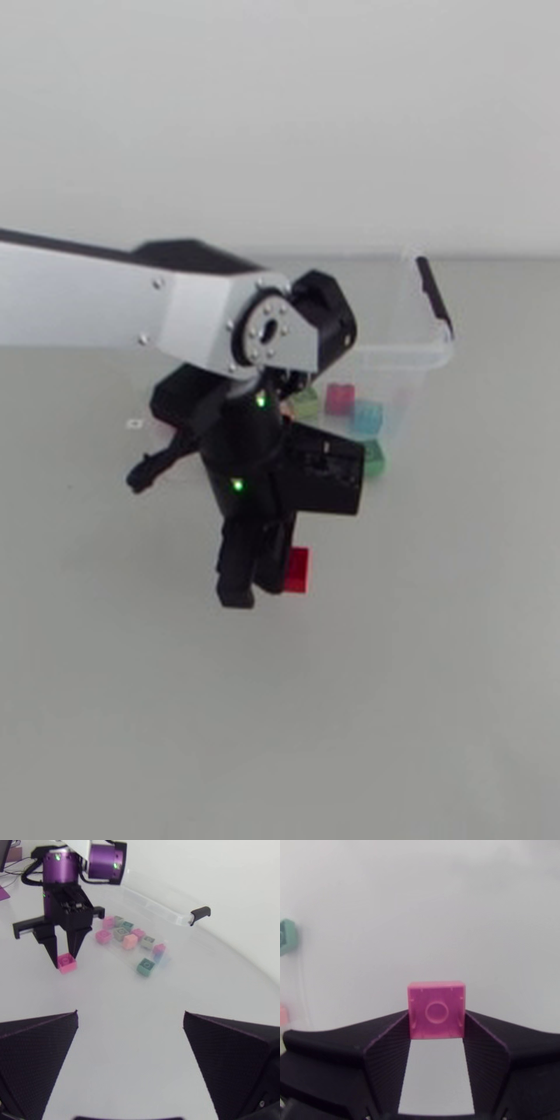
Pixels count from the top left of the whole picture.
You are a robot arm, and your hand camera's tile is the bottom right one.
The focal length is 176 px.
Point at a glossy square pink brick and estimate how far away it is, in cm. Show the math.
Pixel: (437, 1009)
Edge pixels: (409, 1011), (464, 1010)
Apparent span = √((464 − 409)² + (1011 − 1010)²) = 55 px
Actual span ≈ 3.1 cm
Depth = focal length × actual span ÷ apparent span = 176 × 3.1 ÷ 55 = 9.9 cm
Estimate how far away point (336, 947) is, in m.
0.152
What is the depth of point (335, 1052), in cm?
3.5
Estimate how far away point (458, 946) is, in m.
0.152
